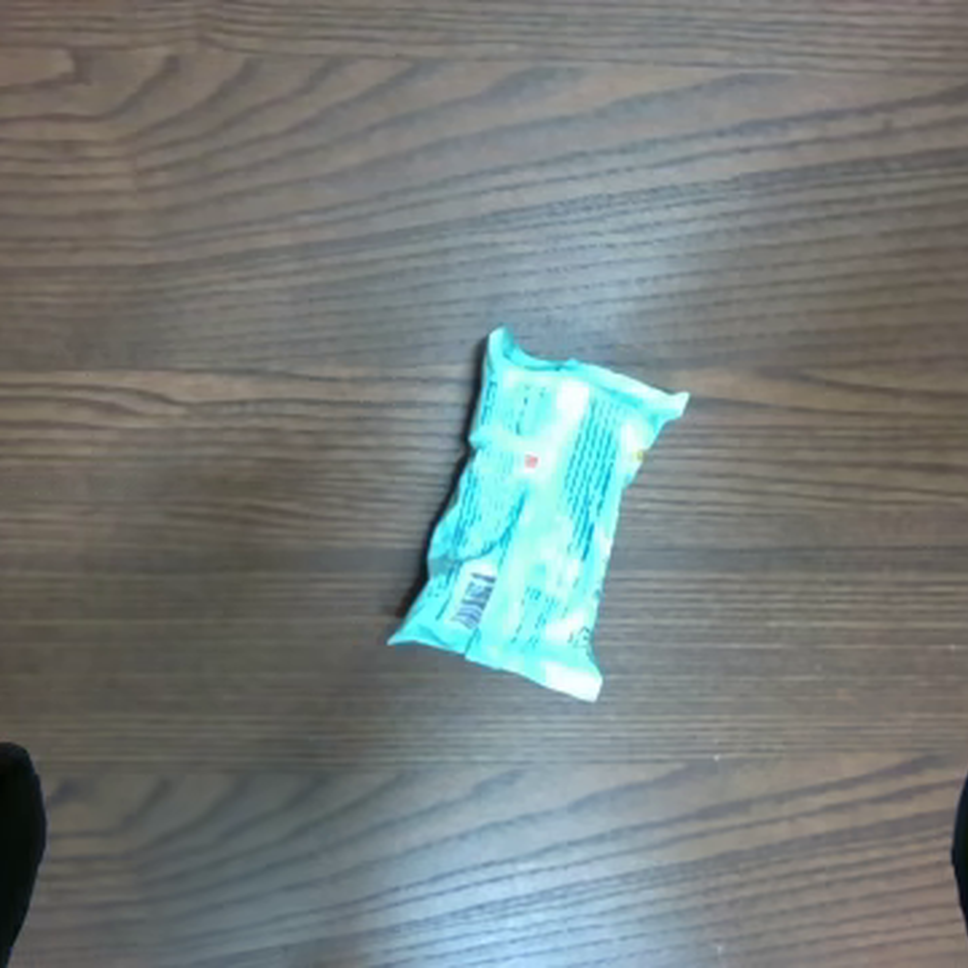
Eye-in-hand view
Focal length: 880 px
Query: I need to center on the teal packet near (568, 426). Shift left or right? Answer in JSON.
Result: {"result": "right"}
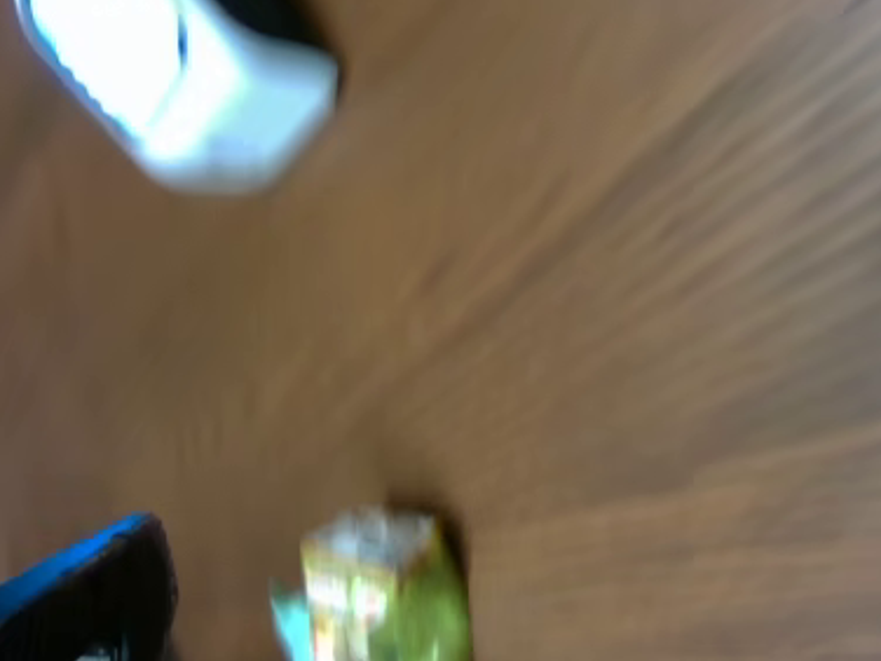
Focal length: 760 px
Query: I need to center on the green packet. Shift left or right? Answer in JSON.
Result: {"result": "left"}
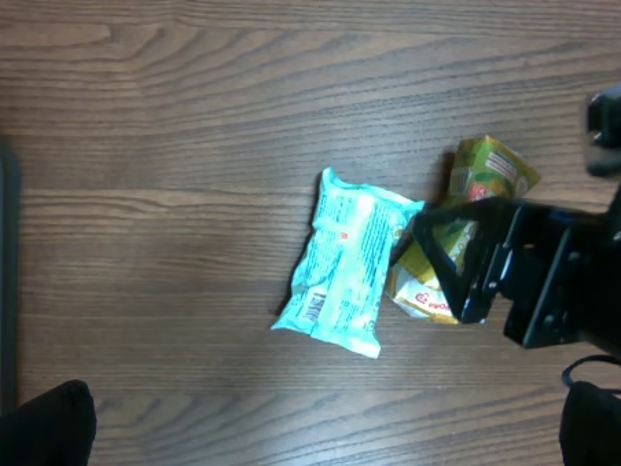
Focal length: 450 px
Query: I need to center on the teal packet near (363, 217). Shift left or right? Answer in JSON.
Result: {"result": "right"}
